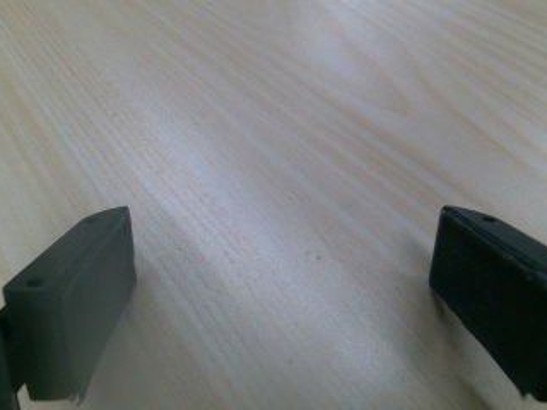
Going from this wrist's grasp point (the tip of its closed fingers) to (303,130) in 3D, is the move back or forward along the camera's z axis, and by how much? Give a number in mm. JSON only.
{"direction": "forward", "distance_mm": 43}

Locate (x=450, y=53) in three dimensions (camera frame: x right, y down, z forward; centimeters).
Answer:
(8.5, -7.3, 18.4)

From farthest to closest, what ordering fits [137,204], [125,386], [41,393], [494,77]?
[494,77] → [137,204] → [125,386] → [41,393]

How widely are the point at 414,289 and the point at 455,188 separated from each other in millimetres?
46

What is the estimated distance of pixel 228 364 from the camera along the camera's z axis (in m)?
0.112

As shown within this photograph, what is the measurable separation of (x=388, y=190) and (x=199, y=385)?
0.313 feet

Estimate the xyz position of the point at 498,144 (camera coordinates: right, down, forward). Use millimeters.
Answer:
(92, -25, 158)

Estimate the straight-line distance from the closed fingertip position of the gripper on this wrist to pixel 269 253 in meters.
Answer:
0.020

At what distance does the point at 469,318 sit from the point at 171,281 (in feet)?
0.283

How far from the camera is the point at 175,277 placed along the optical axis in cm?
12.3

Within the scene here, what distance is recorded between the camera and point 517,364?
0.074 metres

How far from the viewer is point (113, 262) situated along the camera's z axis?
0.272 feet

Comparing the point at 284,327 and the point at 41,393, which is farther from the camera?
the point at 284,327

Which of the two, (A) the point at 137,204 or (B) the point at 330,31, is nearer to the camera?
(A) the point at 137,204

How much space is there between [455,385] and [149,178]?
0.404ft

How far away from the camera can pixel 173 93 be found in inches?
6.41

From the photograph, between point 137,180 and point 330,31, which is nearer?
point 137,180

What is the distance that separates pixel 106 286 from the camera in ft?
0.259

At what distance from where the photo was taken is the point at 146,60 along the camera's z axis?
0.566 feet

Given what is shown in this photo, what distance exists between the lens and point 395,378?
11.2 centimetres

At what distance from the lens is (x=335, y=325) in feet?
0.390

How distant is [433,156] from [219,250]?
0.093 m

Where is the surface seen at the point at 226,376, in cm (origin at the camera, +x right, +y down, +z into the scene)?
(-1.4, 5.1, 11.0)

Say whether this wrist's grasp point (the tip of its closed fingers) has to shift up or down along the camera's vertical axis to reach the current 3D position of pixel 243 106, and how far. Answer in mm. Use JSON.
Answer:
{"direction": "up", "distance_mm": 49}

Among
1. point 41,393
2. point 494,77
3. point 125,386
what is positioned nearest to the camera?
point 41,393

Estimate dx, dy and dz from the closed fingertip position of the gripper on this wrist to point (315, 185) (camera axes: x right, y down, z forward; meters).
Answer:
(0.015, -0.014, 0.031)

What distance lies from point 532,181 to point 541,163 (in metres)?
0.011
